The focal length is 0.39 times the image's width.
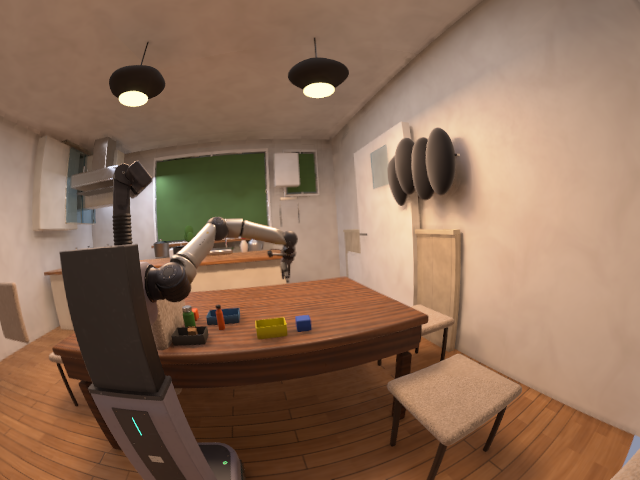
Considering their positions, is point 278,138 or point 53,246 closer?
point 53,246

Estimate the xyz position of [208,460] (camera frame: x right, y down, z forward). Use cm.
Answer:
(-49.3, 97.5, 71.0)

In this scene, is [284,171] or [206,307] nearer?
[206,307]

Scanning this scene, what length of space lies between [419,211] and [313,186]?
8.723 ft

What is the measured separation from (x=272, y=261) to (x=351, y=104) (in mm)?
2509

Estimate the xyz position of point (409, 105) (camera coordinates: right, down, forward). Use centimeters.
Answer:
(97.8, -147.0, 232.0)

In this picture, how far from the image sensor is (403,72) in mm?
2278

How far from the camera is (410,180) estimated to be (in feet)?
7.189

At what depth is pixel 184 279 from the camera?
25.74 inches

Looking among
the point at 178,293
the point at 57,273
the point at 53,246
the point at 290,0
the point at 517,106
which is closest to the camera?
the point at 178,293

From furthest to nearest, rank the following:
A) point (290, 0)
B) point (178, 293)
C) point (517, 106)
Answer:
point (290, 0) → point (517, 106) → point (178, 293)

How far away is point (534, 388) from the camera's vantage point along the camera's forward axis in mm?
1065

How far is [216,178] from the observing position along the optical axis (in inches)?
165.99

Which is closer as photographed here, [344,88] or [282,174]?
[344,88]

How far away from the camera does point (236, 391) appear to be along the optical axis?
161.1 cm

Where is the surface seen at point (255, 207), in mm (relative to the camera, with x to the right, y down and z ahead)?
(-1186, -598, 4438)

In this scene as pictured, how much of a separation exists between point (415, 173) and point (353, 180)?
2.037 metres

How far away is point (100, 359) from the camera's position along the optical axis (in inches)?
16.43

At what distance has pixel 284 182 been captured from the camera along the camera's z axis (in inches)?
169.53

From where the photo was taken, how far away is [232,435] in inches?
44.36

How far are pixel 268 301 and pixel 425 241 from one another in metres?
1.563

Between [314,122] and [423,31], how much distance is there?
100.29 inches

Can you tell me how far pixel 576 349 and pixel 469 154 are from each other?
65.09 inches
